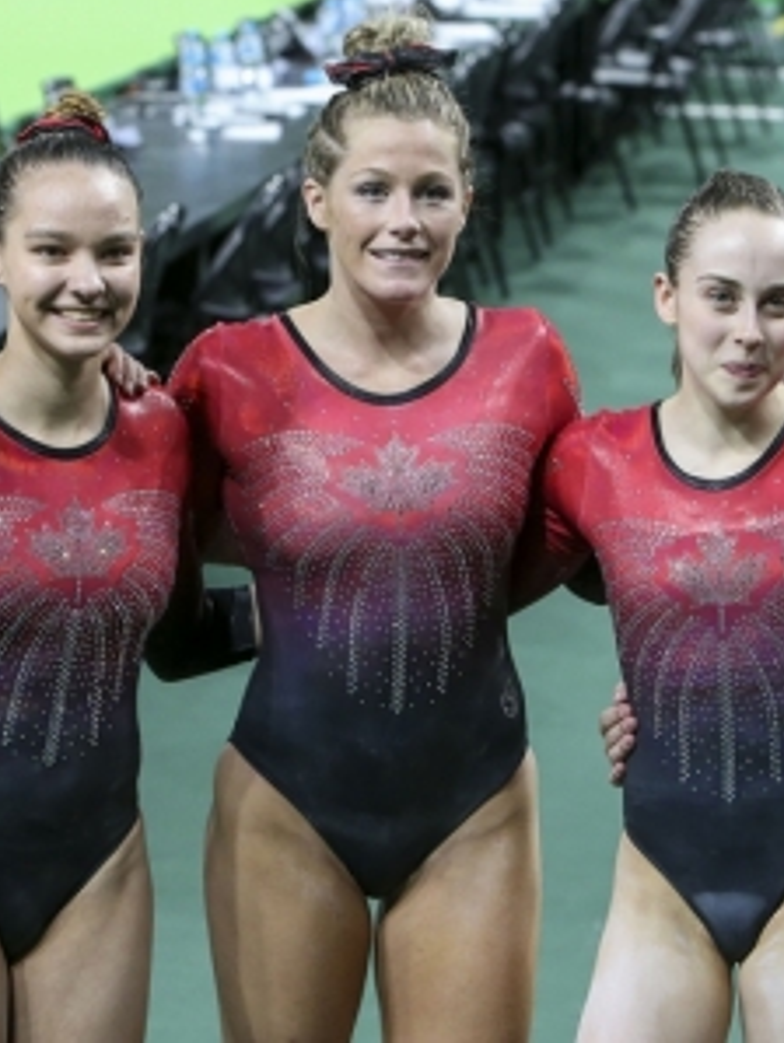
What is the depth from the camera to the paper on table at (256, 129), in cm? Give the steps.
Edge pixels: (221, 129), (283, 129)
Real span parallel to the image plane ≈ 21.6 cm
Span in the image = 283 - 221 = 62 px
Focal length ≈ 2810 px
Depth = focal length · real span / span in the image = 2810 · 21.6 / 62 = 979.0 cm
